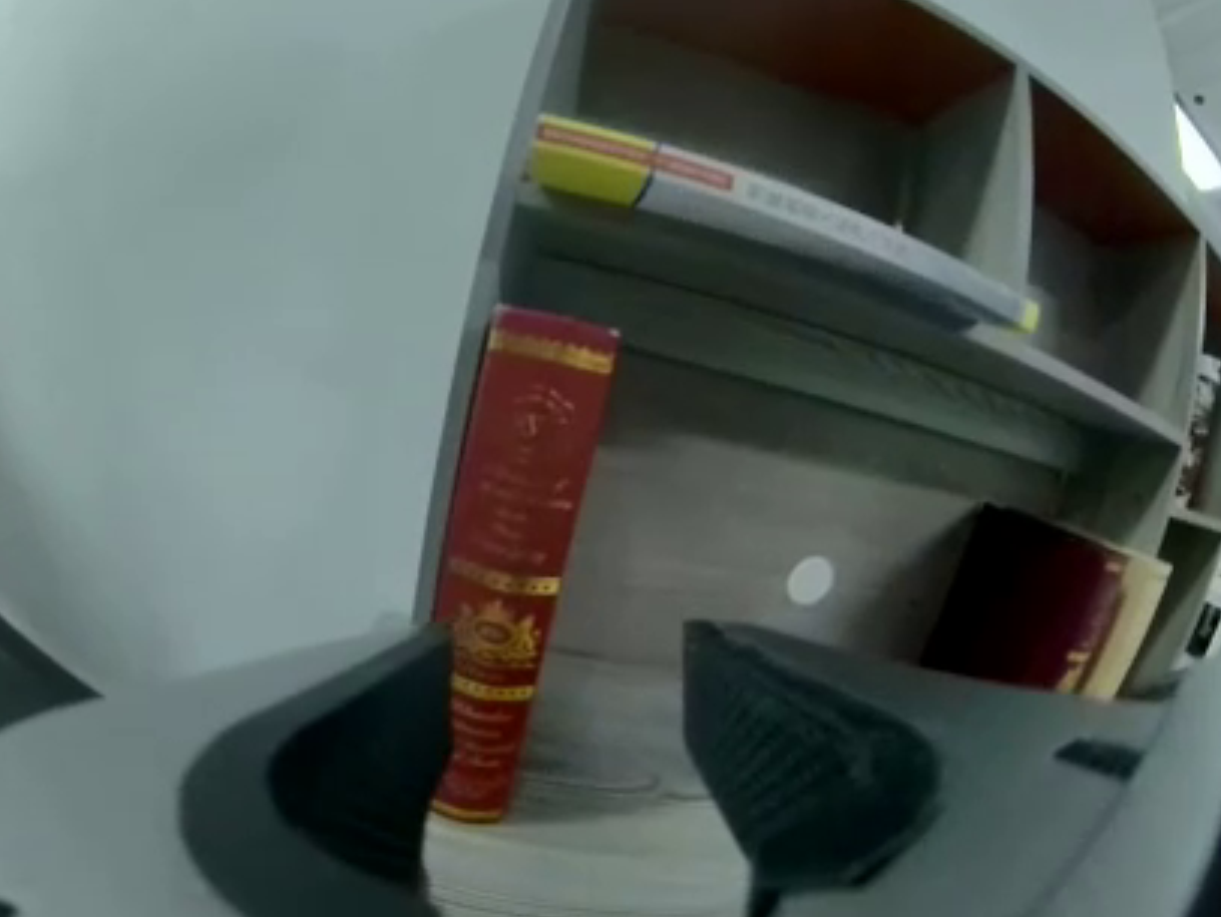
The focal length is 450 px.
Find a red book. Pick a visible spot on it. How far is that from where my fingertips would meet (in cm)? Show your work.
Where the fingertips would meet: at (617, 613), depth ≈ 11.0 cm
Red book: at (518, 542), depth ≈ 17.7 cm
Forward = object depth - fingertip depth = 17.7 - 11.0 = 6.7 cm
Right of the fingertips ≈ -3.5 cm
Down from the fingertips ≈ 0.2 cm
Distance = √(forward² + right² + down²) = √(6.7² + (-3.5)² + 0.2²) = 7.6 cm
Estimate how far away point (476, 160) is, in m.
0.21
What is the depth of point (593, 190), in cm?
19.4
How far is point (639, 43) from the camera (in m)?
0.31
